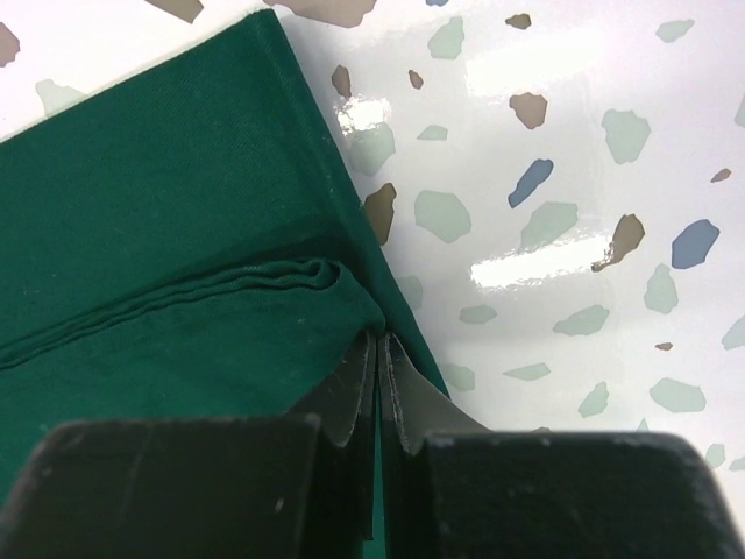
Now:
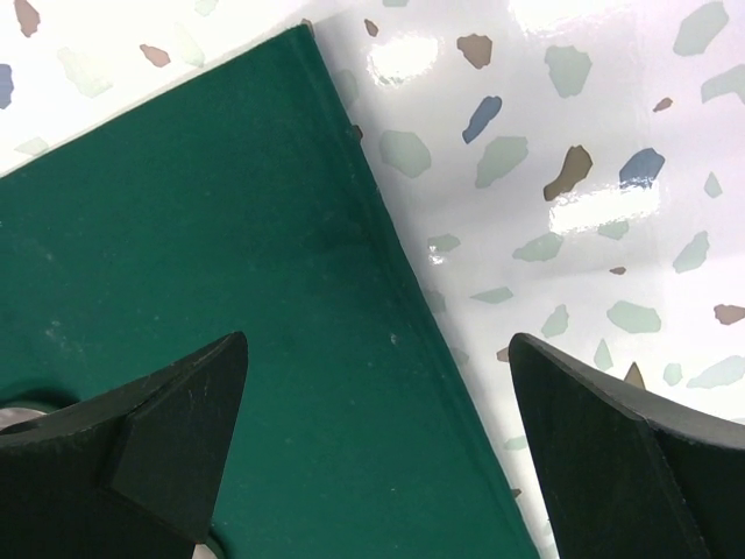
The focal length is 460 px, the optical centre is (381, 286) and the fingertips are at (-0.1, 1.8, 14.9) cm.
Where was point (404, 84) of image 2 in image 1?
[447, 142]
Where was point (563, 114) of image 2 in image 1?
[618, 181]
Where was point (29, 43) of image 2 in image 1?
[5, 71]
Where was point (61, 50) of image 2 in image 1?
[40, 83]
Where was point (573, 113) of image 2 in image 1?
[628, 180]
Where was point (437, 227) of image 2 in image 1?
[471, 297]
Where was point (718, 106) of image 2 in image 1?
out of view
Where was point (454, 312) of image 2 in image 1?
[483, 390]
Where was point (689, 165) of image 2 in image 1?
[744, 239]
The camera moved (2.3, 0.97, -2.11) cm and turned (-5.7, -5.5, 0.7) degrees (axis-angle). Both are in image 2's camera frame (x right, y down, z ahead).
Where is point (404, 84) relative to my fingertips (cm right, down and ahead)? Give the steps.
Same point in image 1: (447, 142)
Lens distortion: small
With the camera's turn undone = (447, 142) rotated by (5.7, 5.5, -0.7) degrees = (494, 85)
Shift in x = 494 - 404 = 90 px
Pixels from centre = 494 - 381 = 113 px
Depth = (focal length × move right - pixels from centre × move ahead) / shift = (460 × 2.3 - 113 × (-2.11)) / 90 = (1058 - (-238.43)) / 90 = 1296.43 / 90 = 14.4 cm
Right of the camera = (x - centre x) × depth / focal length = (404 - 381) × 14.4 / 460 = 0.7 cm
Down from the camera = (y - centre y) × depth / focal length = (84 - 286) × 14.4 / 460 = -6.3 cm
Offset = (right, down, depth) - fingertips = (0.7, -6.3, 14.4) - (-0.1, 1.8, 14.9) = (0.8, -8.1, -0.5) cm
If I closed now, would that point be between the fingertips? no
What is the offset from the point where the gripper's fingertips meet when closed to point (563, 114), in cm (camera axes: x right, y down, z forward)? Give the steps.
Same point in image 1: (618, 181)
Lens distortion: small
With the camera's turn undone = (618, 181) rotated by (5.7, 5.5, -0.7) degrees = (684, 120)
Shift in x = 684 - 563 = 121 px
Pixels from centre = 684 - 381 = 303 px
Depth = (focal length × move right - pixels from centre × move ahead) / shift = (460 × 2.3 - 303 × (-2.11)) / 121 = (1058 - (-639.33)) / 121 = 1697.33 / 121 = 14.0 cm
Right of the camera = (x - centre x) × depth / focal length = (563 - 381) × 14.0 / 460 = 5.5 cm
Down from the camera = (y - centre y) × depth / focal length = (114 - 286) × 14.0 / 460 = -5.2 cm
Offset = (right, down, depth) - fingertips = (5.5, -5.2, 14.0) - (-0.1, 1.8, 14.9) = (5.6, -7.0, -0.9) cm
If I closed now, would that point be between the fingertips? no
